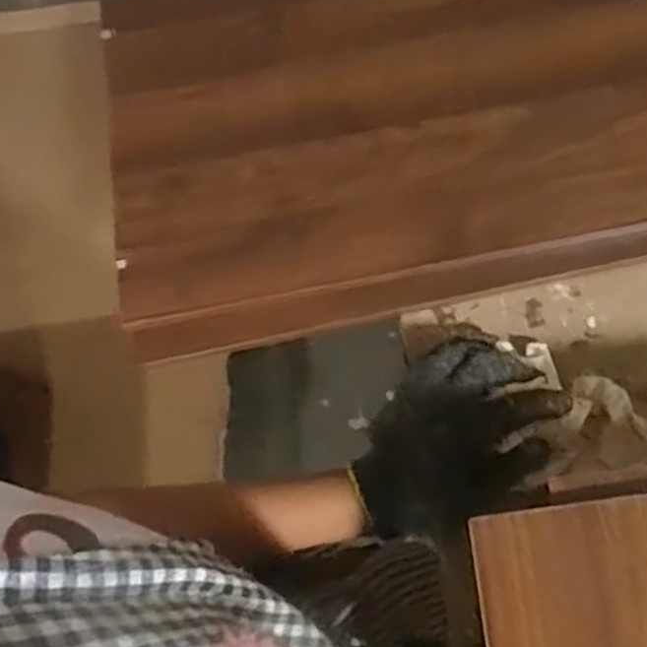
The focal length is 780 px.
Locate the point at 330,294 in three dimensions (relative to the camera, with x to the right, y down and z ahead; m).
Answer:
(0.007, -0.021, 0.598)

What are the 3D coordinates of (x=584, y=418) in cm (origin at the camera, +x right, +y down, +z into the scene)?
(18.0, 6.5, 51.6)

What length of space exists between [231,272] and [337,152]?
0.130m

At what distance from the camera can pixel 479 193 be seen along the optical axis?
604 millimetres

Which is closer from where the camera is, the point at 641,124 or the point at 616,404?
the point at 616,404

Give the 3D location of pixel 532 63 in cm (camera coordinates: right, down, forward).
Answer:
(17.1, -21.2, 62.5)

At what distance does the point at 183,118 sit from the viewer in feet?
2.226

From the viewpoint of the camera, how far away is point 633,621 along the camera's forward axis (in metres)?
0.339

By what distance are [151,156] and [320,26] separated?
0.590 feet

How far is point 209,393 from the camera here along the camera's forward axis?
1.362m

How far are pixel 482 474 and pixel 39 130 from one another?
1.593 meters

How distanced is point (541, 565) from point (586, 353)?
0.848ft

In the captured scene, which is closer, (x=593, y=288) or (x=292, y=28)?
(x=593, y=288)

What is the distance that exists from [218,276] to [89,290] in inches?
60.53

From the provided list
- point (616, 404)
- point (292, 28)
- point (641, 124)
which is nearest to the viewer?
point (616, 404)

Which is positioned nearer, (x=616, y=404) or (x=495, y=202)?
(x=616, y=404)

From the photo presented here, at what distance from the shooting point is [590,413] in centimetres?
53.2

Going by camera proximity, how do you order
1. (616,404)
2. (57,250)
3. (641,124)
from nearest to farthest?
1. (616,404)
2. (641,124)
3. (57,250)

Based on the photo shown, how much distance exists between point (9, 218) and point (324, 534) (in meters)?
1.675

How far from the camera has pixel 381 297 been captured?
1.961 ft

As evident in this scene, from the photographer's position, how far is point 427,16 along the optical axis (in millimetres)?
660

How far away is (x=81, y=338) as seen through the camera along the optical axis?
1470 mm

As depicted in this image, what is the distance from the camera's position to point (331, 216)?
62.2 centimetres
